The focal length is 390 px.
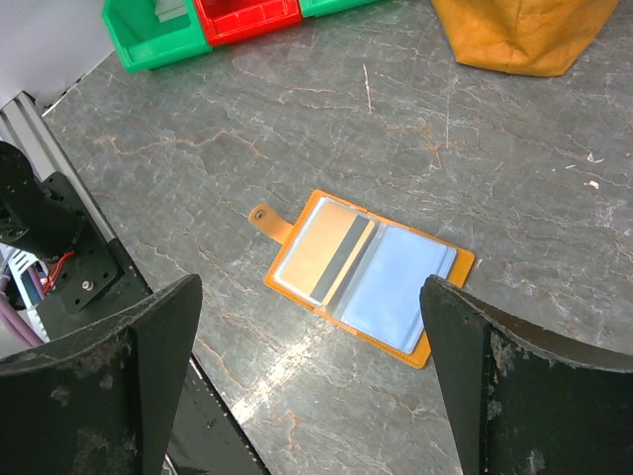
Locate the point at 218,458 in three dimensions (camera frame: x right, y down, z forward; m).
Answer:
(-0.080, 0.182, 0.319)

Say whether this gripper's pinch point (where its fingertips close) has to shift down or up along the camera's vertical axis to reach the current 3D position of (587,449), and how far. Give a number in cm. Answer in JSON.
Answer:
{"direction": "down", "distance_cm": 1.7}

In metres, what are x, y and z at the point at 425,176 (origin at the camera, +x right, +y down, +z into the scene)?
(0.103, -0.058, 0.360)

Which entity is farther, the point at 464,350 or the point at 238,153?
the point at 238,153

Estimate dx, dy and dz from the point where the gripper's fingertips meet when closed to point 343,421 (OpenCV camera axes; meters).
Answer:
(0.025, 0.126, 0.155)

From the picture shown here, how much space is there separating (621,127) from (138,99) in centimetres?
53.9

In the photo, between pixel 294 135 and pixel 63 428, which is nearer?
pixel 63 428

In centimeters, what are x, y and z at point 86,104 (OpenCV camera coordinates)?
(-32.4, -19.1, 54.5)

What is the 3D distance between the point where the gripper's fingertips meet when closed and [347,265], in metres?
0.192

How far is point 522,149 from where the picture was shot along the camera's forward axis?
0.343 metres

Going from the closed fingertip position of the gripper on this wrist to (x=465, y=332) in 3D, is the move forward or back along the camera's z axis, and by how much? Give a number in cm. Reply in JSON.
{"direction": "back", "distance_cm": 4.2}

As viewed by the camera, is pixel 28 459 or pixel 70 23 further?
pixel 70 23

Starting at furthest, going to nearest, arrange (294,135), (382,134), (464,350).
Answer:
1. (294,135)
2. (382,134)
3. (464,350)

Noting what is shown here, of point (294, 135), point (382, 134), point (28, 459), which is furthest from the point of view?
point (294, 135)

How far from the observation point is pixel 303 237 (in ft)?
1.185

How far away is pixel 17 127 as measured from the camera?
0.571 meters

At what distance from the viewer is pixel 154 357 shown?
107 millimetres

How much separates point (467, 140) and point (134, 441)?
35.5 centimetres

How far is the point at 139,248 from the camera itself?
0.424m

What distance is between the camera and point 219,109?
0.466m

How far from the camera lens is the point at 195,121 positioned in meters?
0.470

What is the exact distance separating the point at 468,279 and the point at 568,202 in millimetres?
104

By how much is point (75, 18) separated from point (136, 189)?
334mm

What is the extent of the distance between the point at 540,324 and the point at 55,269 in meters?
0.478

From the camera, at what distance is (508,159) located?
34.3cm

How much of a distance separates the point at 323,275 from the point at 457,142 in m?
0.178

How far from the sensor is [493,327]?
9.3cm
